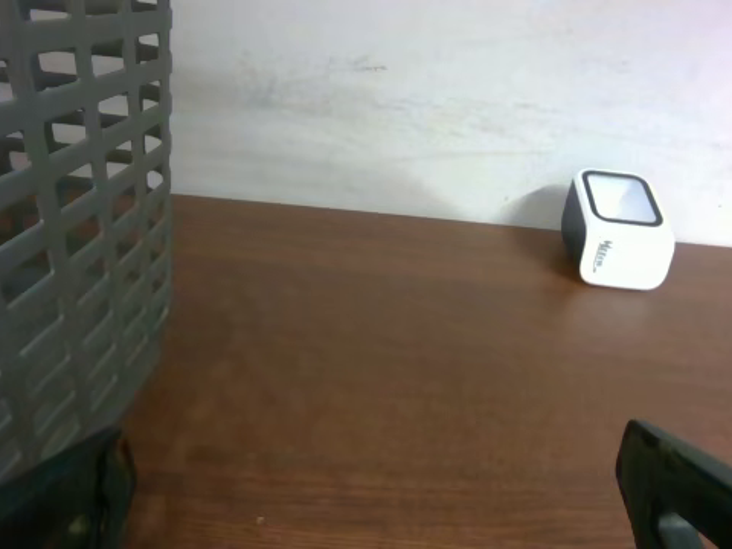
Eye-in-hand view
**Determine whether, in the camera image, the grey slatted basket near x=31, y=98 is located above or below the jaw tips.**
above

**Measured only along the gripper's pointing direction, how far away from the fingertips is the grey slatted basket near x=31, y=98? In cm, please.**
roughly 10.5cm

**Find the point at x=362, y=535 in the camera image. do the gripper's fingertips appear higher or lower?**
higher

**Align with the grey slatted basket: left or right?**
left

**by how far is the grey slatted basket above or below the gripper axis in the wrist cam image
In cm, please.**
up 5.3cm

